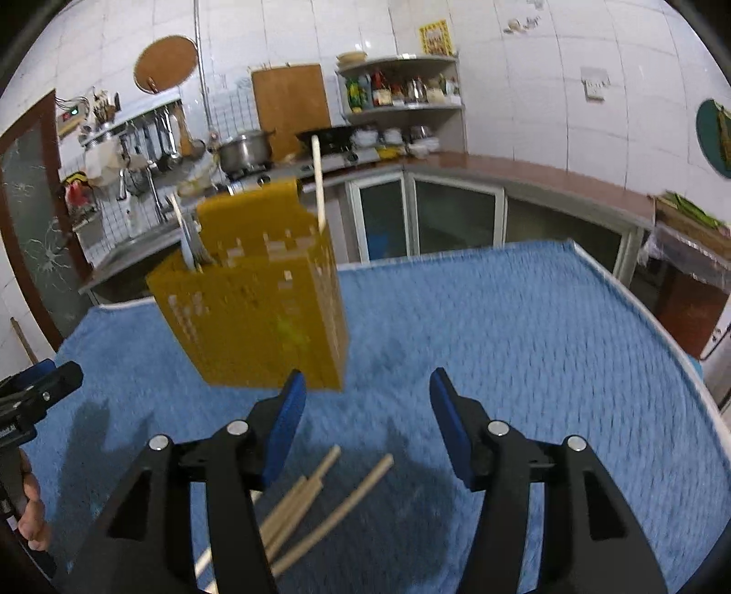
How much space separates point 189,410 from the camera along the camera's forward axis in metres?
0.222

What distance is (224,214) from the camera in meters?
0.224

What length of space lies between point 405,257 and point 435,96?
97.5 cm

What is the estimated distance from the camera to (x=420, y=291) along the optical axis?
0.342 metres

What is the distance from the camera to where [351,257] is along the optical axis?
53.89 inches

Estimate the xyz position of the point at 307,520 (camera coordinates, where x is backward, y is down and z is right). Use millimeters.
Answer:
(-141, 146, -39)

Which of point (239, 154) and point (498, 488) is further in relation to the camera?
point (239, 154)

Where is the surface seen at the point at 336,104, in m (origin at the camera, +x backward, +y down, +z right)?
(-1.435, -1.217, -0.185)

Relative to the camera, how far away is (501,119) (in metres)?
1.173

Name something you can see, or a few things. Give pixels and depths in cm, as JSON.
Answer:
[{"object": "towel", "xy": [526, 329], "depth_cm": 26.1}]

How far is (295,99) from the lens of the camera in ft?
4.177

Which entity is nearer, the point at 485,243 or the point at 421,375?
the point at 421,375

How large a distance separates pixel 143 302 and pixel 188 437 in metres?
0.371

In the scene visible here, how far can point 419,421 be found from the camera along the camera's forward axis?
199 millimetres

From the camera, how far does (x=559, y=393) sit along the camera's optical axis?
0.190 m

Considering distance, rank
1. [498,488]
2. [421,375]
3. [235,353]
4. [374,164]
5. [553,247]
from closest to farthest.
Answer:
[498,488]
[235,353]
[421,375]
[553,247]
[374,164]

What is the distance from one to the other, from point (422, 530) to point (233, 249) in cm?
27.6

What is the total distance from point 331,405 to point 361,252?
3.754ft
